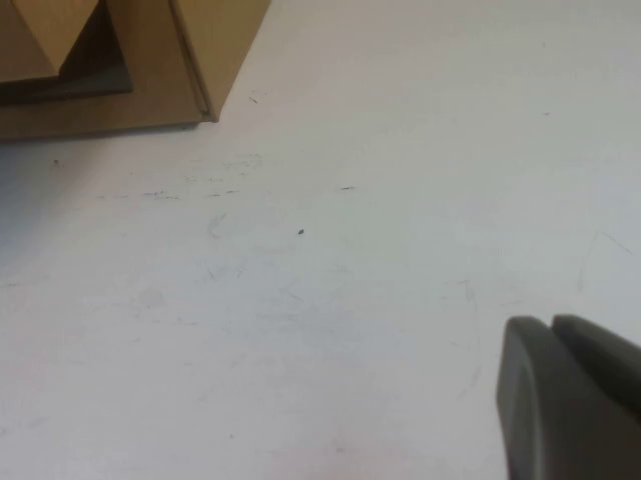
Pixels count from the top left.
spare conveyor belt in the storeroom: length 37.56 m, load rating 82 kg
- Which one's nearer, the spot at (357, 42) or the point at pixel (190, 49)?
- The point at pixel (190, 49), it seems.
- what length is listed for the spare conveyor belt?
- The spare conveyor belt is listed as 37.56 m long.
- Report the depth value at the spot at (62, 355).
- The camera is 31.6 cm from the spot at (62, 355).
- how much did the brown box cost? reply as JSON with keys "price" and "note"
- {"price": null, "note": "can't tell the price from a photo"}
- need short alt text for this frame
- A scuffed white surface with part of a brown cardboard box at the top left and a dark gripper at the lower right.
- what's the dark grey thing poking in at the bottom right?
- Probably part of the gripper
